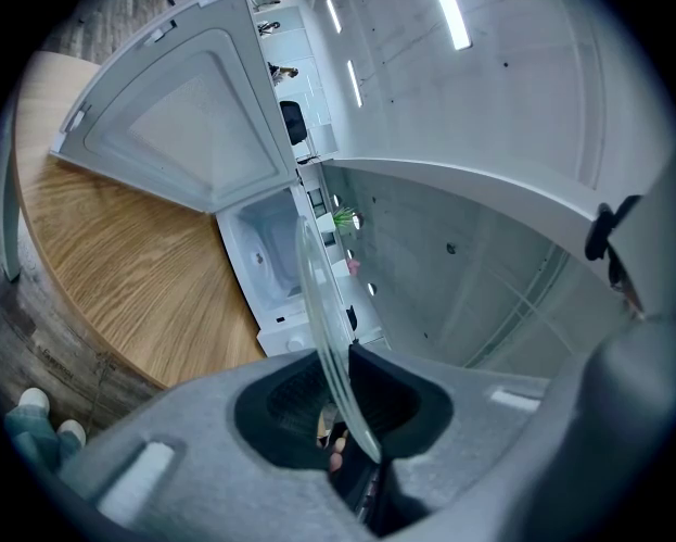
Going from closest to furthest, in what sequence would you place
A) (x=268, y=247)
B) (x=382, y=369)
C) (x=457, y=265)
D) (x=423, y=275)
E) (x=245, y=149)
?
1. (x=382, y=369)
2. (x=245, y=149)
3. (x=268, y=247)
4. (x=457, y=265)
5. (x=423, y=275)

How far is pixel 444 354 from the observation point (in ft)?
12.165

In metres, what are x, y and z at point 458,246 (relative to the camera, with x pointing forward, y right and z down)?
(2.464, 2.107, -0.433)

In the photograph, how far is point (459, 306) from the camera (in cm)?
284.0

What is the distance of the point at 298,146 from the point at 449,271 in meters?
4.817

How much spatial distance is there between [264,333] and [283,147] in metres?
0.411

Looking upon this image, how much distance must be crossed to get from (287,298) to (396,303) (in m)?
5.364

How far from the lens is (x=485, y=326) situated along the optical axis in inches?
89.86

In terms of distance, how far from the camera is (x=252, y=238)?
19.22 inches

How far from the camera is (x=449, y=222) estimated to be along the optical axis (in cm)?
246.8

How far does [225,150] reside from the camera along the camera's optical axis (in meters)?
0.185

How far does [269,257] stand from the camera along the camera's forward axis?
1.950 ft

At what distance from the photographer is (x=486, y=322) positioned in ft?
7.347

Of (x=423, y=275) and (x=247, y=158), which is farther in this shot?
(x=423, y=275)

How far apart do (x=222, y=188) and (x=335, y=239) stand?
683.4cm

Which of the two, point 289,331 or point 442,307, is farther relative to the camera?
point 442,307

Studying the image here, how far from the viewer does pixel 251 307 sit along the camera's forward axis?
15.62 inches

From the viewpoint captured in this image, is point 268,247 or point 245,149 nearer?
point 245,149

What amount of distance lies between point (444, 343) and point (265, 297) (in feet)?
15.458

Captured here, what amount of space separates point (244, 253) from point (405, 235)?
4.027 meters

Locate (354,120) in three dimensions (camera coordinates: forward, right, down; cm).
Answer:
(346.8, 42.8, -408.8)

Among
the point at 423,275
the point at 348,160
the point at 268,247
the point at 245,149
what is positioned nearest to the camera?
the point at 245,149

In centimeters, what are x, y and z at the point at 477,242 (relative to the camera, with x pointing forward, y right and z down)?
(206.0, 217.3, -43.3)
